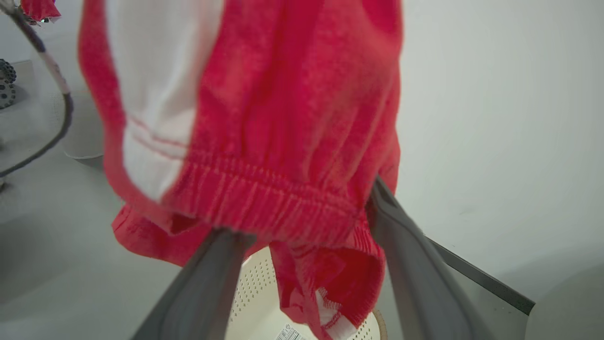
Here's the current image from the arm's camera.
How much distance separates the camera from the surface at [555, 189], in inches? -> 14.5 inches
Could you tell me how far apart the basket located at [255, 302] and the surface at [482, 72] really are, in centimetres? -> 59.6 centimetres
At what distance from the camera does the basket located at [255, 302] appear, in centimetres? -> 47.0 centimetres
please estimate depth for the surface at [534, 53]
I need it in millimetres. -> 325 millimetres
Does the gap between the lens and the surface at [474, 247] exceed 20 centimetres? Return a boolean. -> true
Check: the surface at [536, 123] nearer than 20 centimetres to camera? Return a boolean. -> false
